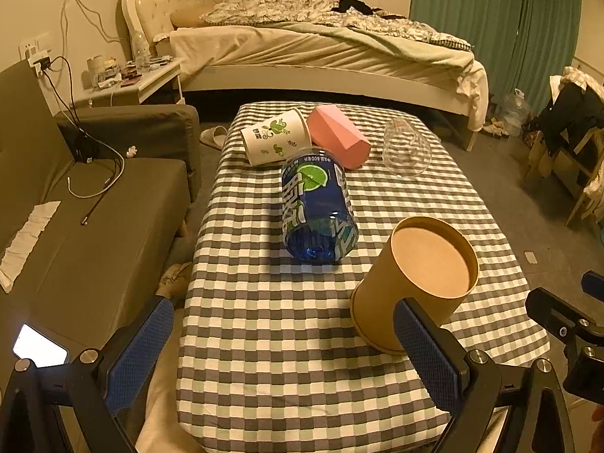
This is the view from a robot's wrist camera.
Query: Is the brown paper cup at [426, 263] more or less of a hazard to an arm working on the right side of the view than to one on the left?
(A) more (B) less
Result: (A)
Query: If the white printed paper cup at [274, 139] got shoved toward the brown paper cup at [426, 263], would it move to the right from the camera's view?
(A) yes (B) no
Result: (A)
